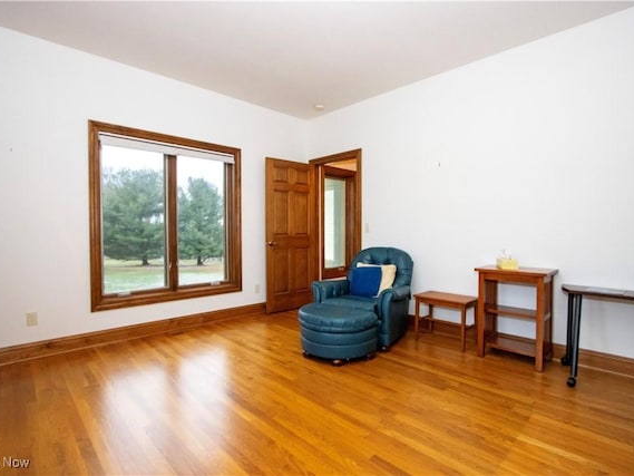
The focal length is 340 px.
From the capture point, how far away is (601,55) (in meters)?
2.64

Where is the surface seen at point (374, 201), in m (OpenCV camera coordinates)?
(0.75, -0.47, 4.32)

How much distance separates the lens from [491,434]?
183 cm

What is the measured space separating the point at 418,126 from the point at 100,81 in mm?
3323

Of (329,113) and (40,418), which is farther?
(329,113)

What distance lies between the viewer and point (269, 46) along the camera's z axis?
3102mm

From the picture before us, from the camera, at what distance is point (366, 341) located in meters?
2.89

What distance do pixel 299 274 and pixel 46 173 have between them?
303 centimetres

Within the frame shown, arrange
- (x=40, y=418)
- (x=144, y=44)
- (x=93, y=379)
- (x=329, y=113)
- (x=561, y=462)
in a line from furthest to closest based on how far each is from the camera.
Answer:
(x=329, y=113) > (x=144, y=44) > (x=93, y=379) > (x=40, y=418) > (x=561, y=462)

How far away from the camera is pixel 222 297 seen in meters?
4.32

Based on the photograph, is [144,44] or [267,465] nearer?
[267,465]

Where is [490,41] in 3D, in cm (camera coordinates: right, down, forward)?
(156, -175, 300)

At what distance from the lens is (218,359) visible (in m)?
2.97

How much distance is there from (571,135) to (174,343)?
4.09 metres

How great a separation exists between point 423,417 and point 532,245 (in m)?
1.94

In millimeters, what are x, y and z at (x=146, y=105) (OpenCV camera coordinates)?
(-1826, -1424, 3683)

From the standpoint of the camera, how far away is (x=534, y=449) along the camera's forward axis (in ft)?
5.57

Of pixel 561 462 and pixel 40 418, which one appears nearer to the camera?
pixel 561 462

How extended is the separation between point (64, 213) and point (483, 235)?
13.1ft

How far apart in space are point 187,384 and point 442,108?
11.7 ft

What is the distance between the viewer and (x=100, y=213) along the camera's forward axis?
3432mm

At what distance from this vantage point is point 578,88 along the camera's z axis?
2.75m

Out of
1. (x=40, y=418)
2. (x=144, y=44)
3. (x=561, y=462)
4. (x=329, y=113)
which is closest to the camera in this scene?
(x=561, y=462)
